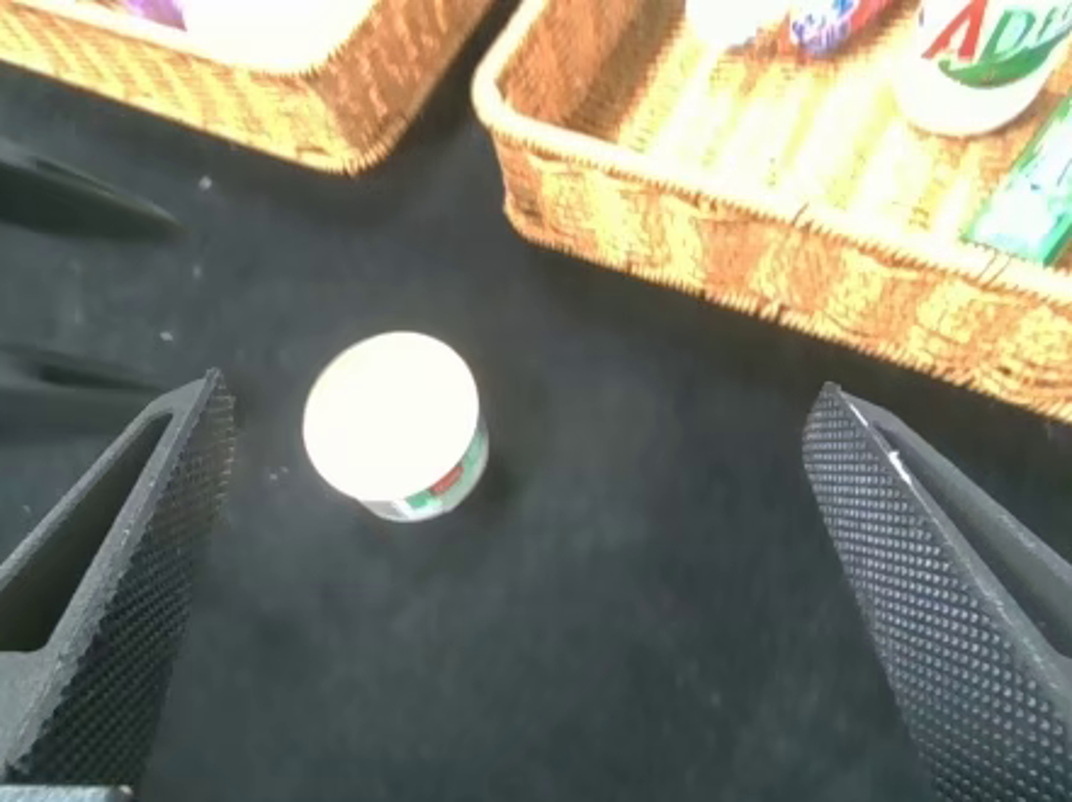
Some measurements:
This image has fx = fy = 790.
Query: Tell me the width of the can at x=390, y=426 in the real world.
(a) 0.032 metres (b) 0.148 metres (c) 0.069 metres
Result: c
